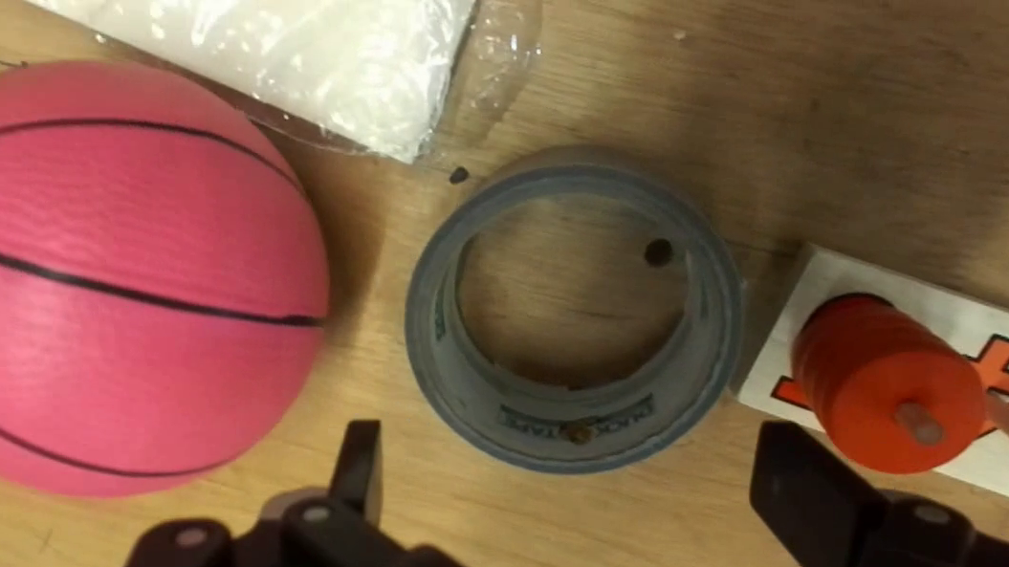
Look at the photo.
Prompt: The grey tape roll: how wide? Use inches. Digits only.
Response: 3.5

Prompt: How far is the ball at column 93, row 269 to the grey tape roll at column 556, row 428? Use inches. Digits only.
Response: 5.5

Prompt: Is it the grey tape roll or the ball at column 93, row 269 that's closer to the camera?
Response: ball

